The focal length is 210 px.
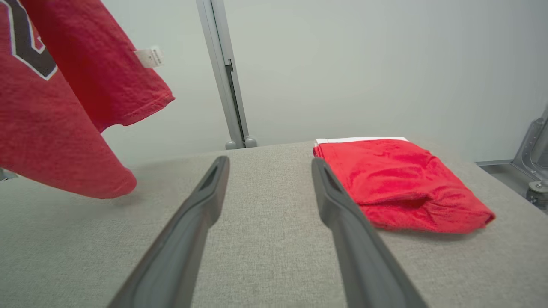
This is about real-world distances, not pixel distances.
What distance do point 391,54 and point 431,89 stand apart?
0.179m

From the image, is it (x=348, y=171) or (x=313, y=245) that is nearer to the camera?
(x=313, y=245)

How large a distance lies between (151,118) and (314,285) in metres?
0.705

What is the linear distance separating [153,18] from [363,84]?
2.023ft

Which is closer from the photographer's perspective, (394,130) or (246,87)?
(246,87)

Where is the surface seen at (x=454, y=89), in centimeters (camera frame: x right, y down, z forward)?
(55.9, -19.0, 62.4)

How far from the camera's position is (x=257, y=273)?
0.195m

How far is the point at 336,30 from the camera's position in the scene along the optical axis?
21.95 inches

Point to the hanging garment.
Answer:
[55, 106]

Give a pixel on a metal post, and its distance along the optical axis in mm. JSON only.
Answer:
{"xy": [225, 72], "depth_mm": 623}

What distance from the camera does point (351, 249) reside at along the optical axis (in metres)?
0.065

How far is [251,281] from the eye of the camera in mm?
189

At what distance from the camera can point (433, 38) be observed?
1.831ft

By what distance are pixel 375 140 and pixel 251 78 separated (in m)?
0.430

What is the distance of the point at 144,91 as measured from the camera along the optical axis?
310 mm

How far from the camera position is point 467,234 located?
204 millimetres

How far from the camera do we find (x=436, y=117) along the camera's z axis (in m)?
0.673

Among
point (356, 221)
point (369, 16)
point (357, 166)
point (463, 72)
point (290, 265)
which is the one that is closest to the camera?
point (356, 221)

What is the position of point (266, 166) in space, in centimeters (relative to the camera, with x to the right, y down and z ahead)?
(-1.0, 2.6, 35.3)
